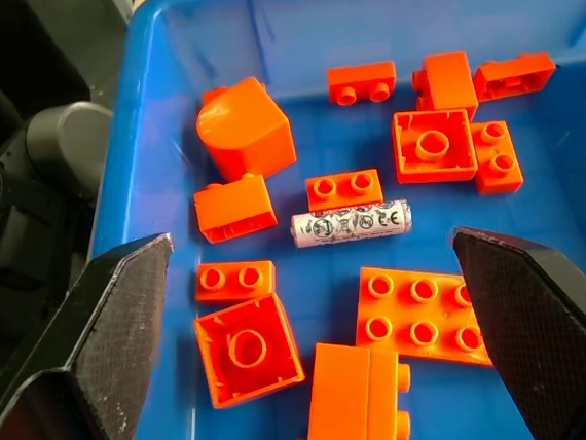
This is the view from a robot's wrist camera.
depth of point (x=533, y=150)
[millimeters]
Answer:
It's about 184 millimeters away.
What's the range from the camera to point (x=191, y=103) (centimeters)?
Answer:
The depth is 19.2 centimeters.
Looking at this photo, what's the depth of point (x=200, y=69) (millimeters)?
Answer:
Depth: 196 millimeters.
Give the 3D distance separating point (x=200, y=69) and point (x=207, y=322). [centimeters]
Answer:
12.2 centimeters
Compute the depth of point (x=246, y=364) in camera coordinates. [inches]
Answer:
That's 5.6 inches.
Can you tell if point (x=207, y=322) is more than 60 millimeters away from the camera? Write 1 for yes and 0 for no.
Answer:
1
